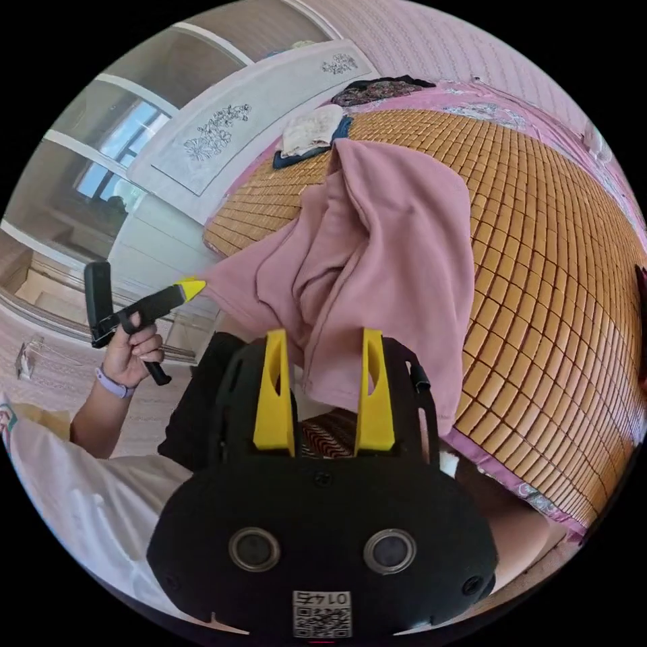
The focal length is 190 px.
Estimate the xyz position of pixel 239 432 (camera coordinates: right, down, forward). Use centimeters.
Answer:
(-3.2, 3.8, 6.0)

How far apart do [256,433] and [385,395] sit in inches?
2.10

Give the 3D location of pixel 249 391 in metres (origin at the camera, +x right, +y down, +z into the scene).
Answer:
(-0.032, 0.026, 0.075)

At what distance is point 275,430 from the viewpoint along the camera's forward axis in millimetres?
62

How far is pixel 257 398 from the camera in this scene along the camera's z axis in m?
0.072

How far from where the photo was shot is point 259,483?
0.042m

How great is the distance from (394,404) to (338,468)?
0.117ft

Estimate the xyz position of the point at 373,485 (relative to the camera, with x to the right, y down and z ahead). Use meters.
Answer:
(0.014, 0.044, 0.041)

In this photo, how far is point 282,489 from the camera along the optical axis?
41 millimetres

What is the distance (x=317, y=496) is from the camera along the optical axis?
1.55 inches

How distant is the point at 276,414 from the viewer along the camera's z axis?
0.067 m

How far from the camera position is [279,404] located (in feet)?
0.233

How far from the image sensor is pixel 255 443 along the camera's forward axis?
0.058 metres

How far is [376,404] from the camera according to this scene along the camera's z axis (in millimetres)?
71
